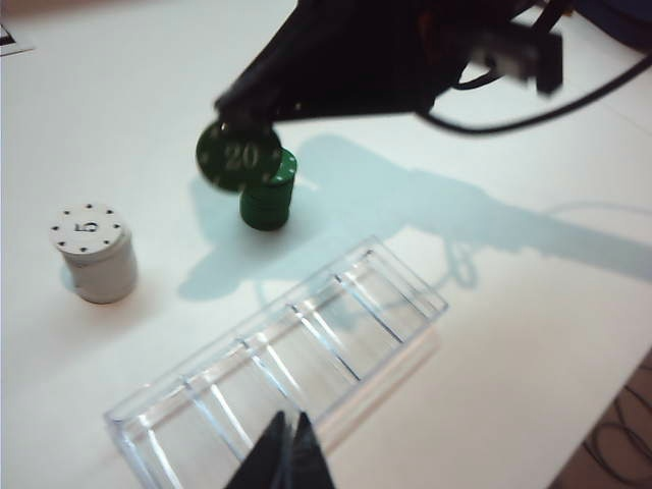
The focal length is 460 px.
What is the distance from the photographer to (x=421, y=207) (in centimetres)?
40.2

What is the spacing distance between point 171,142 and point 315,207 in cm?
13.6

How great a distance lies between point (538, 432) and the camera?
0.30 metres

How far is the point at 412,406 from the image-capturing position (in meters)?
0.29

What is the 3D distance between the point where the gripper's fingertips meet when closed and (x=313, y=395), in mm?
197

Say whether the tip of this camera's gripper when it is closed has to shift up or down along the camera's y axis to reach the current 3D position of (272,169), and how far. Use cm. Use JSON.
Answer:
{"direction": "up", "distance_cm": 7.3}

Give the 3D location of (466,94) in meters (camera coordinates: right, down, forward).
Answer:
(0.148, -0.171, 0.523)

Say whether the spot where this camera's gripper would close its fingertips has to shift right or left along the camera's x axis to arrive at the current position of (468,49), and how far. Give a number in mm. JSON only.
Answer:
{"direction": "right", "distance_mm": 59}

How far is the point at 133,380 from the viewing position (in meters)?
0.27

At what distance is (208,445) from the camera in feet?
0.84

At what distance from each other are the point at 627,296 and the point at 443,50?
0.31 metres

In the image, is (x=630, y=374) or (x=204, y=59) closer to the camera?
(x=630, y=374)

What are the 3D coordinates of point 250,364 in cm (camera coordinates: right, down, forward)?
(-5.3, 7.4, 28.9)

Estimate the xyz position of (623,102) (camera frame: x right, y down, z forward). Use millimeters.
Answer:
(358, -178, 574)

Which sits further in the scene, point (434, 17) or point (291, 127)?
point (291, 127)

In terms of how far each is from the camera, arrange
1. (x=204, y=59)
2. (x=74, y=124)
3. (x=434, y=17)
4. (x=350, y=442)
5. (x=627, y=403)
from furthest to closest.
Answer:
(x=204, y=59), (x=74, y=124), (x=627, y=403), (x=350, y=442), (x=434, y=17)

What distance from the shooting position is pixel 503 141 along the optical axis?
18.92 inches

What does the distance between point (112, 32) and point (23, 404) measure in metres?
0.38

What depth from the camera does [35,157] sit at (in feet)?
1.18

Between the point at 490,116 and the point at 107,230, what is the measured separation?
1.328ft

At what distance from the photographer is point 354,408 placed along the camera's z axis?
28.4 centimetres

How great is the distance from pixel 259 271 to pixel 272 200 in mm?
52

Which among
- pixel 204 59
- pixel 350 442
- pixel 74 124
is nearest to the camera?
pixel 350 442

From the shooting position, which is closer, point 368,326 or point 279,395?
point 279,395

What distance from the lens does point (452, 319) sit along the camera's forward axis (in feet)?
1.11

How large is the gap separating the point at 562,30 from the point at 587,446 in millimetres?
599

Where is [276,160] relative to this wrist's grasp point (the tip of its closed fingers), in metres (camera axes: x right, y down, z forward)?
(-0.017, -0.077, 0.115)
